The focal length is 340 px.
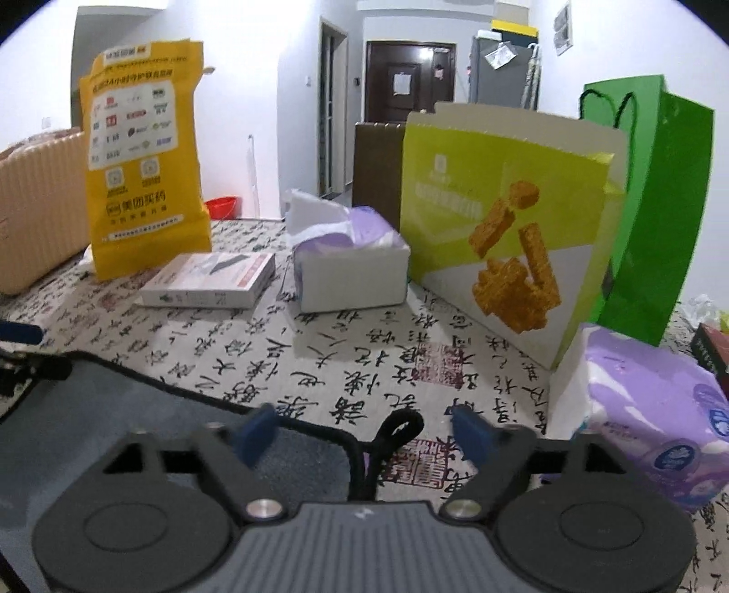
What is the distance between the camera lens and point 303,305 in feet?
0.969

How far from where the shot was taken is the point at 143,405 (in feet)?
0.616

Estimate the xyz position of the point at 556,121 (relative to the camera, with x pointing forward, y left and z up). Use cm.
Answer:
(18.4, -13.8, 15.2)

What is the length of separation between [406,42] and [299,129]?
225.4 cm

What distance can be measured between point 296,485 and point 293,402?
0.073m

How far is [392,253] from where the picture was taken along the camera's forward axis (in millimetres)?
288

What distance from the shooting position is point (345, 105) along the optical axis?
3328 mm

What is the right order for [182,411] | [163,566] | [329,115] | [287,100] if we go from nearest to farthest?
1. [163,566]
2. [182,411]
3. [287,100]
4. [329,115]

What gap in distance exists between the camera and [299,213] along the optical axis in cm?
29.9

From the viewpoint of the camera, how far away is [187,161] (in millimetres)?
340

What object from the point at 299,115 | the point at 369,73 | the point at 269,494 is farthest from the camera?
the point at 369,73

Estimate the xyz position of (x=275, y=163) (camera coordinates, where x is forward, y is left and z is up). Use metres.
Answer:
(2.386, 0.727, 1.309)

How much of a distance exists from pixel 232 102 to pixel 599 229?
114.23 inches

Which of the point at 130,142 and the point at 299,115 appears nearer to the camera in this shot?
the point at 130,142

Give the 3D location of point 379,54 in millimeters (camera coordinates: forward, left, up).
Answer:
(3325, -156, 3548)

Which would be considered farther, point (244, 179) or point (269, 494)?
point (244, 179)

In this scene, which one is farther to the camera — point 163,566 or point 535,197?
point 535,197

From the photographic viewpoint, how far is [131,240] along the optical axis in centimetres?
34.6

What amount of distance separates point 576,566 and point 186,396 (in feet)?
0.744

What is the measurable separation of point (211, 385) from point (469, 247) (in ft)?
0.769

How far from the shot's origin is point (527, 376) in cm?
24.1

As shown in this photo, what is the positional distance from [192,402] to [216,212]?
9.305 ft

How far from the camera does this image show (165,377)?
22.7 cm
